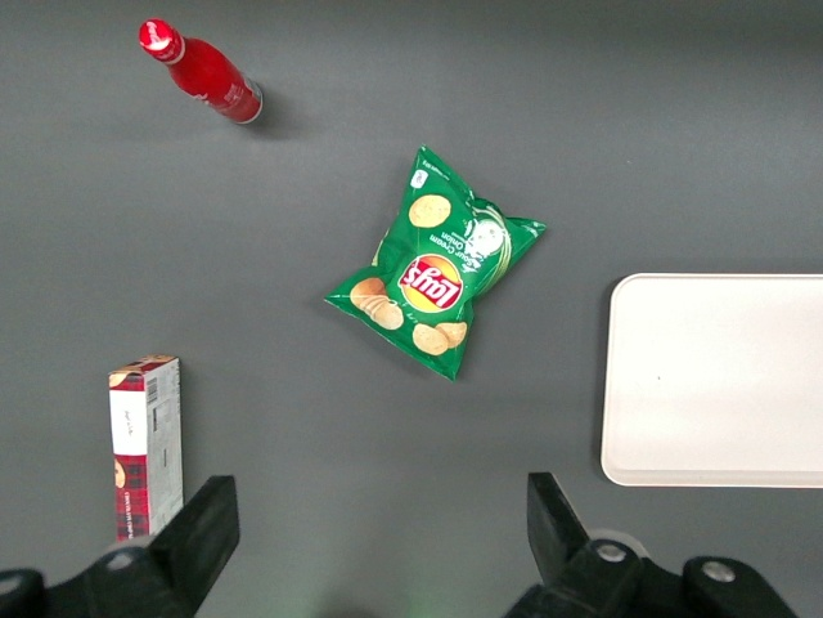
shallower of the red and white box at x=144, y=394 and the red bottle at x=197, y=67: The red bottle
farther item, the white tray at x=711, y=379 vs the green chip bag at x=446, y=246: The white tray
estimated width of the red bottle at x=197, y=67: 0.05 meters
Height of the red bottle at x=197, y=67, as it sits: 0.17 meters
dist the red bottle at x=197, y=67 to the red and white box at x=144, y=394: 0.34 meters
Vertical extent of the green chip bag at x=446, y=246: 0.08 meters
